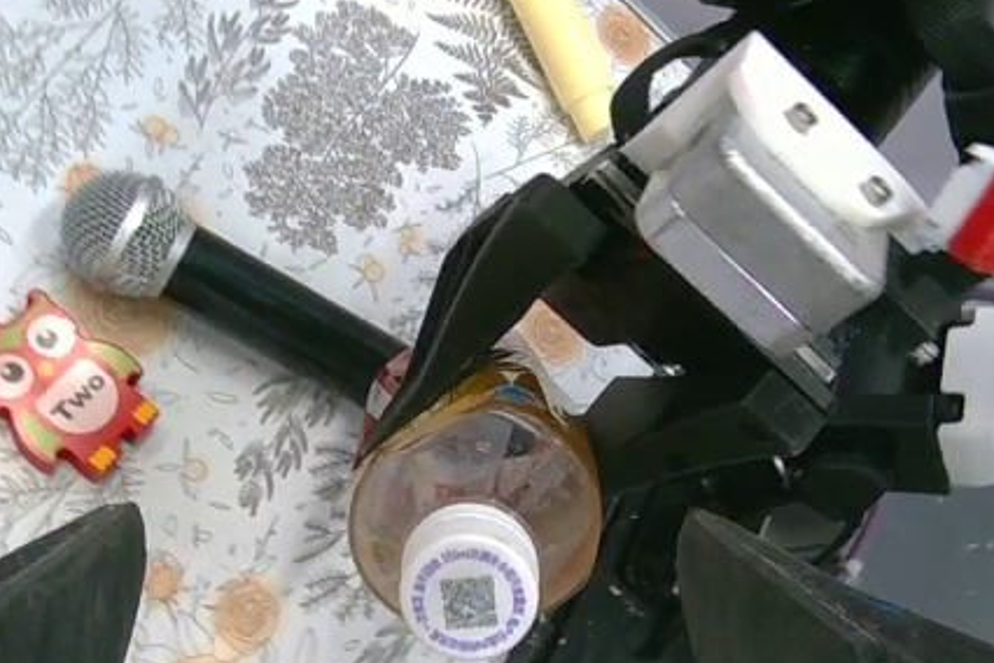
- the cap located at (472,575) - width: 3 centimetres.
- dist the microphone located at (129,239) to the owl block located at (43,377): 6 centimetres.
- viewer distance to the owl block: 35 centimetres.
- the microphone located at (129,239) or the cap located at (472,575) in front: The cap.
